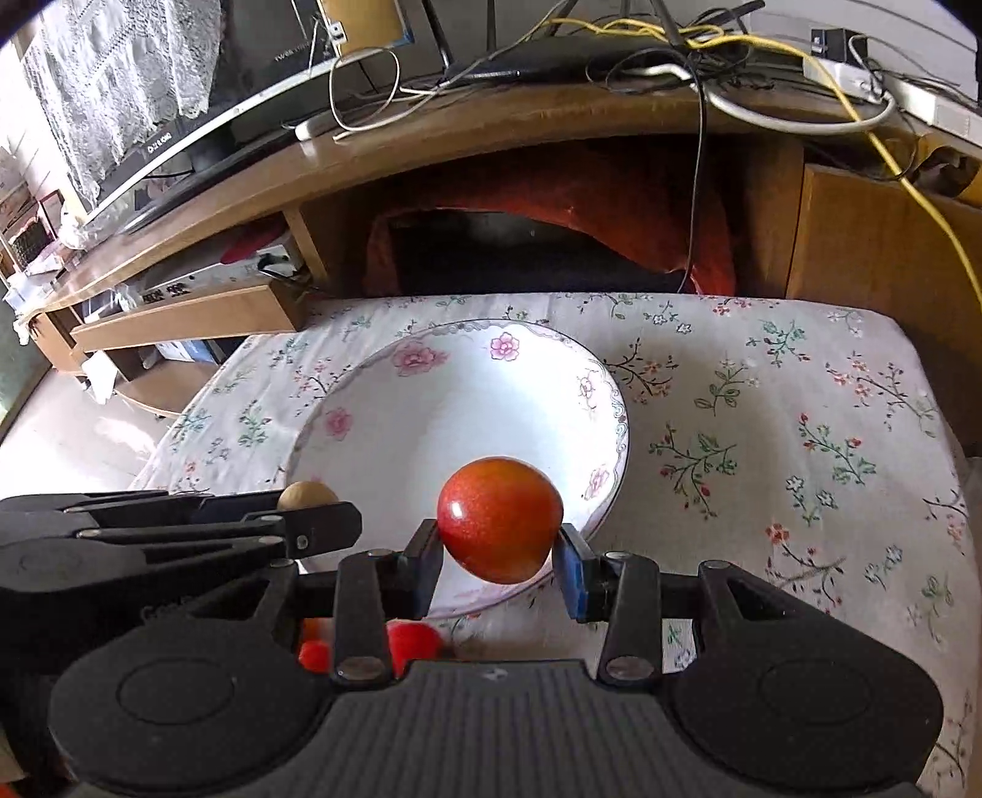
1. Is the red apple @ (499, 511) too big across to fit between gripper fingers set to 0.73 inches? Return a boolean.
True
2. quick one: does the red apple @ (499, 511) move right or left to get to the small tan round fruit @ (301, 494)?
left
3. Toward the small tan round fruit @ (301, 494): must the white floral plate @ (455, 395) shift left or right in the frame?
left
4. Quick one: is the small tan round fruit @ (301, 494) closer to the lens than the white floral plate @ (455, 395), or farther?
closer
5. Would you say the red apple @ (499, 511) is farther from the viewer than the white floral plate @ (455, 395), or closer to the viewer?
closer
